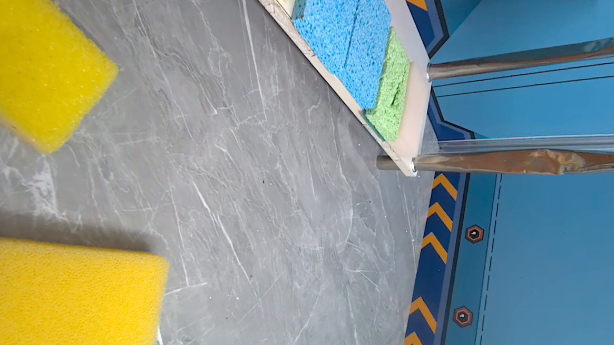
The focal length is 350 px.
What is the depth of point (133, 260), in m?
0.249
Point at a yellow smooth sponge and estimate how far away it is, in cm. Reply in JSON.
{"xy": [55, 306], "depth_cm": 21.3}
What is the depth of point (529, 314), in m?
0.779
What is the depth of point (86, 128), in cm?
24.3
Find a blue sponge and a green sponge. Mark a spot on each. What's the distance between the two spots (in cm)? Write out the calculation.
Blue sponge: at (368, 43), depth ~ 40.0 cm
Green sponge: at (386, 113), depth ~ 44.6 cm
Difference in the image plane ~ 6.8 cm
Depth difference = 44.6 - 40.0 = 4.6 cm
Total distance = sqrt(difference in the image plane**2 + depth difference**2) = sqrt(6.8**2 + 4.6**2) = 8.2 cm
